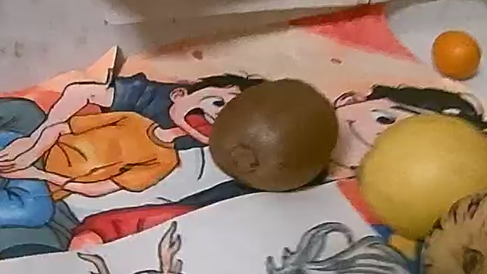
Counting sideways only, which of the comic posters or the yellow lemon-like fruit @ column 428, row 174 sits farther from the right side of the frame? Format: JSON
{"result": "the comic posters"}
Pushing the comic posters leftward: does that bring it nearer the image centre? Format: JSON
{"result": "no"}
Scanning the photo from its right edge to its left, does the centre come before or after the yellow lemon-like fruit @ column 428, row 174? Format: JSON
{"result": "after"}
Zoomed in at the top of this image and scrolling down, which of the comic posters or the brown kiwi comes into view first? Format: JSON
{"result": "the brown kiwi"}
